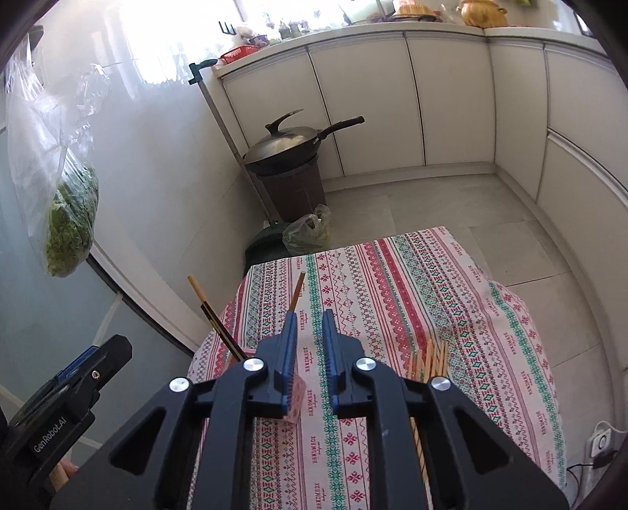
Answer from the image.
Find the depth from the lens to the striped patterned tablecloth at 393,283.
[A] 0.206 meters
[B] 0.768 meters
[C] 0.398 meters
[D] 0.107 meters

[C] 0.398 meters

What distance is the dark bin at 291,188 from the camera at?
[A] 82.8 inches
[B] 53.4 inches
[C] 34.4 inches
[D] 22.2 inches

[C] 34.4 inches

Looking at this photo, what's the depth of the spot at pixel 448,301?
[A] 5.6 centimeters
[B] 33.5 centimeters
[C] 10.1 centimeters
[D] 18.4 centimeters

[B] 33.5 centimeters

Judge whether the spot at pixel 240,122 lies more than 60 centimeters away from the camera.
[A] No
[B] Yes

[B] Yes

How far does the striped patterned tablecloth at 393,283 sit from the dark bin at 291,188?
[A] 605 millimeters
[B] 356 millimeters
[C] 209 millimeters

[A] 605 millimeters

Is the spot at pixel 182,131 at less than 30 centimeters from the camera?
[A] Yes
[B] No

[B] No

